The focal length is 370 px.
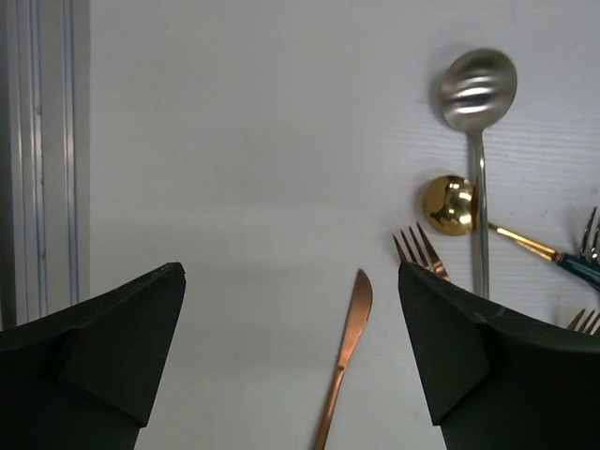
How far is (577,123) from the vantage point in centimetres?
24.4

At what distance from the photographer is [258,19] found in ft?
0.86

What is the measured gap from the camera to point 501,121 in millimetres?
249

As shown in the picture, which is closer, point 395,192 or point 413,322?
point 413,322

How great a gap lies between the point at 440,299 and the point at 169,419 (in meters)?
0.27

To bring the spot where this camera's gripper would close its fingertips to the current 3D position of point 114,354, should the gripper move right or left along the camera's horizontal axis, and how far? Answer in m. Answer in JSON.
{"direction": "left", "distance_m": 0.044}

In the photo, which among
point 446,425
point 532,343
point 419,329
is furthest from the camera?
point 419,329

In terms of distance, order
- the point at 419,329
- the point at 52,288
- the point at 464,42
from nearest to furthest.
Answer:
the point at 419,329 → the point at 464,42 → the point at 52,288

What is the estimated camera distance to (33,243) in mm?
317

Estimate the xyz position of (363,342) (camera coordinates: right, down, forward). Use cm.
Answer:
(4.4, 8.3, 26.9)

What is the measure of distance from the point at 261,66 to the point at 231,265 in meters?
0.15

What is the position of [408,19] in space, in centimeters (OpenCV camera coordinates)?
(7.3, -14.6, 25.1)

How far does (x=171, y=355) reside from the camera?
0.939 feet

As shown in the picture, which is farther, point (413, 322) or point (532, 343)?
point (413, 322)

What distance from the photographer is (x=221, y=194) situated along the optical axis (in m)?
0.27

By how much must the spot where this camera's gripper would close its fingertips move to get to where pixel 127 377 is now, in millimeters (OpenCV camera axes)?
(-44, 26, -45)

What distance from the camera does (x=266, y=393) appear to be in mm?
280

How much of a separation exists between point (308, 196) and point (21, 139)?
0.837ft

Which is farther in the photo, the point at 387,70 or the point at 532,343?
the point at 387,70

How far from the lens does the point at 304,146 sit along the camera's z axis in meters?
0.26

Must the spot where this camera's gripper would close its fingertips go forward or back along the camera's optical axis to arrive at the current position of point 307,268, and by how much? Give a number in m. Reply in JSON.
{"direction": "forward", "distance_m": 0.120}

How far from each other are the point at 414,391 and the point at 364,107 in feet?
0.69

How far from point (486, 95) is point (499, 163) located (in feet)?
0.16

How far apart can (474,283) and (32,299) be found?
1.204 ft

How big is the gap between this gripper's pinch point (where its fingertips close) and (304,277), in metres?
0.12

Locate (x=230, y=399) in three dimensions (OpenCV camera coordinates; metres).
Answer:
(-0.056, 0.132, 0.283)

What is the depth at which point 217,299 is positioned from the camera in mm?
279
